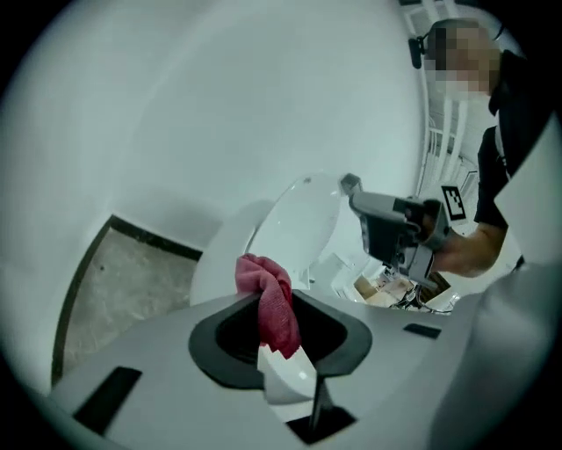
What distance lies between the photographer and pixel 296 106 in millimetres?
489

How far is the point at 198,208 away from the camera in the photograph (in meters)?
0.596

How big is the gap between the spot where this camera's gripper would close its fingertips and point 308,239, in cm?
46.2

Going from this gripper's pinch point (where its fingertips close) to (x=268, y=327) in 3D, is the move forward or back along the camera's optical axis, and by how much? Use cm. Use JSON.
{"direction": "back", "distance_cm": 2.5}

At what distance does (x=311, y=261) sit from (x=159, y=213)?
77.2 centimetres

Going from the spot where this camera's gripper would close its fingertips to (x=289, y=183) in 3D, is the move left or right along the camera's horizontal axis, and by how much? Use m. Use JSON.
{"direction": "right", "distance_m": 0.051}

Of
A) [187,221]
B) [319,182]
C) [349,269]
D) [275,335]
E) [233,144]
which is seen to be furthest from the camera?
[349,269]

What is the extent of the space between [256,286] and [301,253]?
49.1 centimetres

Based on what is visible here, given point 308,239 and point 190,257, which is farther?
point 190,257

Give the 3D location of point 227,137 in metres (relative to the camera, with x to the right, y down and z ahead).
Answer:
(-0.212, -0.366, 0.475)

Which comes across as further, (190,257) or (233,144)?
(190,257)

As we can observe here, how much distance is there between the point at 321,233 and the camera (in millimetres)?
566

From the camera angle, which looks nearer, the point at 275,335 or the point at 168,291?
the point at 275,335

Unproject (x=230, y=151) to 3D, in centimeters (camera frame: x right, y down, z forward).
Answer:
(-20.9, -31.9, 51.4)

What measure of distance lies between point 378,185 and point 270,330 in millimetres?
1513

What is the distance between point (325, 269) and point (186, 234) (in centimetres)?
108.9

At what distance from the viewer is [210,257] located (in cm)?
41.5

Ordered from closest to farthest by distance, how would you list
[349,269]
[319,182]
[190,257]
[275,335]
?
1. [275,335]
2. [319,182]
3. [190,257]
4. [349,269]

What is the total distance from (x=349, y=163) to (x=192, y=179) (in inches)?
37.03

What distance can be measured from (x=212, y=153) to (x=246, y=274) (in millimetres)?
569

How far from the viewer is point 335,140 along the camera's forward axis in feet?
2.185

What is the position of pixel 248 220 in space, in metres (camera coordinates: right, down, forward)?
(-0.092, -0.015, 0.389)

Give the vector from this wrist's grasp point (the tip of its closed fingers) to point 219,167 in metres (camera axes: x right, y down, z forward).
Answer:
(-0.270, -0.311, 0.425)

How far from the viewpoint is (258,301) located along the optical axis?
95 millimetres

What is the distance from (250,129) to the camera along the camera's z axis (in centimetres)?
49.0

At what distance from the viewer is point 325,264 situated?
1.138m

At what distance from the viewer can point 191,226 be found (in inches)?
24.81
